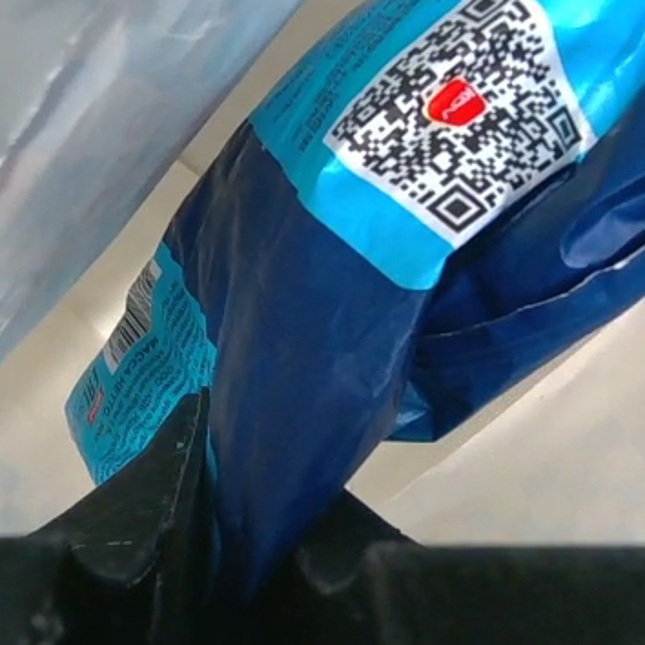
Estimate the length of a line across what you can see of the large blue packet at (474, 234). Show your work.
Actual size ≈ 5.5 cm
Endpoints: (335, 29), (555, 353)
Size in pixels = √((555 - 335)² + (353 - 29)²) = 392 px
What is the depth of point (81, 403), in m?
0.184
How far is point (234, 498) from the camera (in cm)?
9.0
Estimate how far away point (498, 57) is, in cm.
8.3
